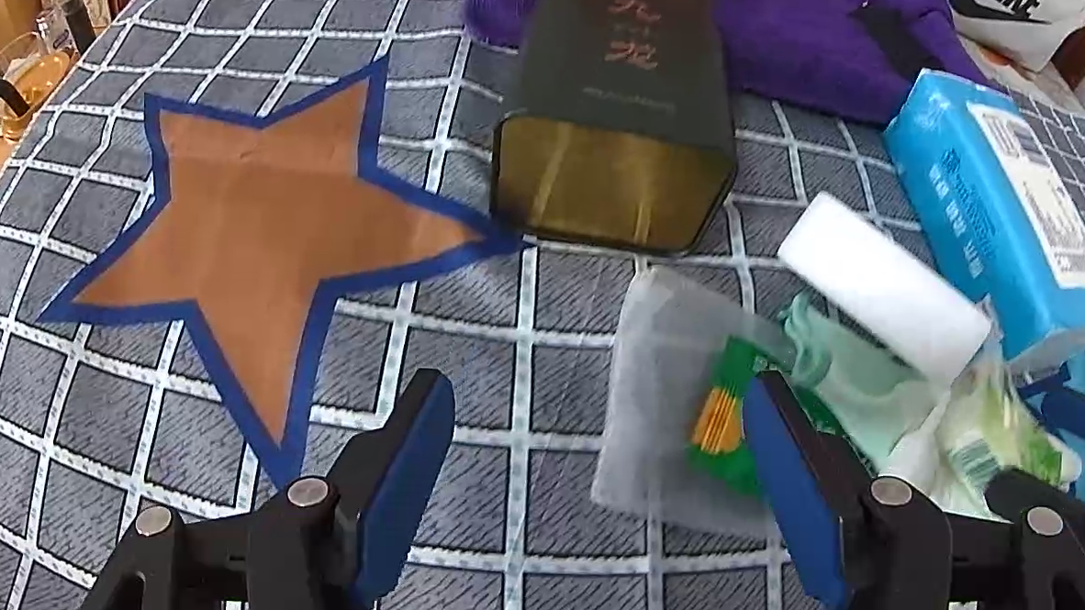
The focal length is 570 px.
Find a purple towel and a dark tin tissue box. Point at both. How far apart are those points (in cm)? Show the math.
Purple towel: pixel (792, 13), depth: about 36.5 cm
Dark tin tissue box: pixel (618, 114), depth: about 17.5 cm
Gap across the image: about 17.9 cm
Depth gap = 36.5 - 17.5 = 19.0 cm
Straight-line distance = sqrt(gap across the image^2 + depth gap^2) = sqrt(17.9^2 + 19.0^2) = 26.1 cm
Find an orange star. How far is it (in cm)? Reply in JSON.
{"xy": [269, 224], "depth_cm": 19.2}
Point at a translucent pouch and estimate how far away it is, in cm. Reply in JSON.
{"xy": [682, 398], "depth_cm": 18.3}
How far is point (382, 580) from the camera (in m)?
0.067
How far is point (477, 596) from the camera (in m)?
0.138
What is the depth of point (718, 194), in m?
0.193
